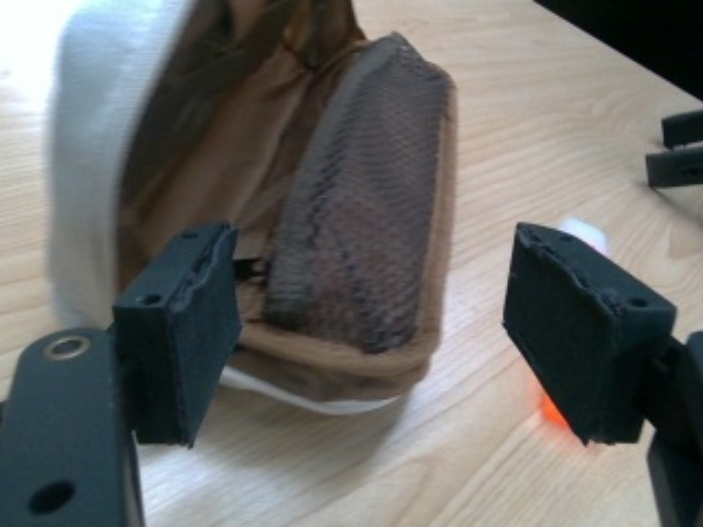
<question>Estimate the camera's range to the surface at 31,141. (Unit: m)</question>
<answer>Around 0.209 m.</answer>
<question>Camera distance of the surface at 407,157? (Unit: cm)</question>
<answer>Around 19.5 cm.</answer>
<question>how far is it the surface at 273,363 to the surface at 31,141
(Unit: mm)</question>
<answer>I get 167 mm.</answer>
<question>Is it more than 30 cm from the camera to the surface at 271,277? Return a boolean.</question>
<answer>false</answer>
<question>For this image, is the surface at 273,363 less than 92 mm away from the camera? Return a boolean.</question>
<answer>false</answer>
